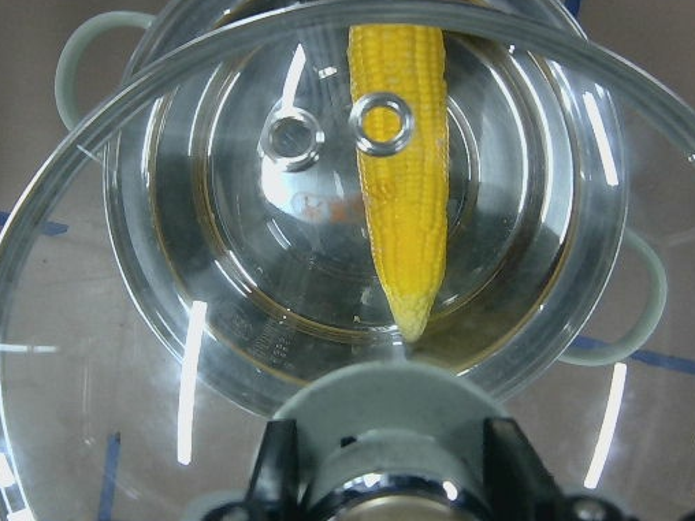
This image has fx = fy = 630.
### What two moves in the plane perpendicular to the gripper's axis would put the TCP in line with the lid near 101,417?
left by 16.4 centimeters, then down by 8.3 centimeters

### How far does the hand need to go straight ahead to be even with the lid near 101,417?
around 22.9 centimeters

